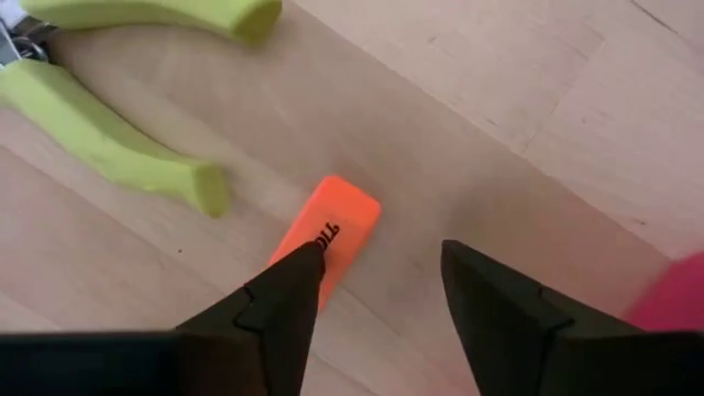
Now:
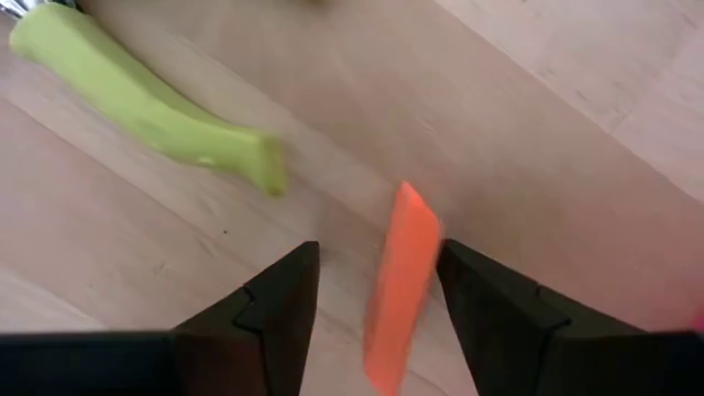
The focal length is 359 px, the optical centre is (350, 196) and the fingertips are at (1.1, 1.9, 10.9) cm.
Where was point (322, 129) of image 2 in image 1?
[263, 159]
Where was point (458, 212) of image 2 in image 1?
[387, 234]
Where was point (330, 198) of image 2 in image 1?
[273, 219]
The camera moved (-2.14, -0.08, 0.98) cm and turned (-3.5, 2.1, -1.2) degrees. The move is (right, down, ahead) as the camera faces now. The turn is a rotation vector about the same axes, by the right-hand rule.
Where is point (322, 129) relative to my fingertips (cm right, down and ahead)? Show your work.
Same point in image 1: (263, 159)
Lens distortion: small
With the camera's turn undone = (263, 159) rotated by (3.5, -2.1, 1.2) degrees = (249, 134)
Parallax in x = 249 - 322 = -73 px
Pixels from centre = 249 - 350 = -101 px
Depth = (focal length * move right - pixels from centre * move ahead) / parallax = (359 * (-2.14) - (-101) * 0.98) / (-73) = (-768.26 - (-98.98)) / (-73) = -669.28 / (-73) = 9.2 cm
Right of the camera = (x - centre x) * depth / focal length = (322 - 350) * 9.2 / 359 = -0.7 cm
Down from the camera = (y - centre y) * depth / focal length = (129 - 196) * 9.2 / 359 = -1.7 cm
Offset = (right, down, depth) - fingertips = (-0.7, -1.7, 9.2) - (1.1, 1.9, 10.9) = (-1.8, -3.6, -1.7) cm
Between the fingers? no
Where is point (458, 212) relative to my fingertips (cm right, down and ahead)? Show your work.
Same point in image 1: (387, 234)
Lens distortion: small
With the camera's turn undone = (387, 234) rotated by (3.5, -2.1, 1.2) degrees = (373, 212)
Parallax in x = 373 - 458 = -85 px
Pixels from centre = 373 - 350 = 23 px
Depth = (focal length * move right - pixels from centre * move ahead) / parallax = (359 * (-2.14) - 23 * 0.98) / (-85) = (-768.26 - 22.54) / (-85) = -790.8 / (-85) = 9.3 cm
Right of the camera = (x - centre x) * depth / focal length = (458 - 350) * 9.3 / 359 = 2.8 cm
Down from the camera = (y - centre y) * depth / focal length = (212 - 196) * 9.3 / 359 = 0.4 cm
Offset = (right, down, depth) - fingertips = (2.8, 0.4, 9.3) - (1.1, 1.9, 10.9) = (1.7, -1.5, -1.6) cm
Between the fingers? no
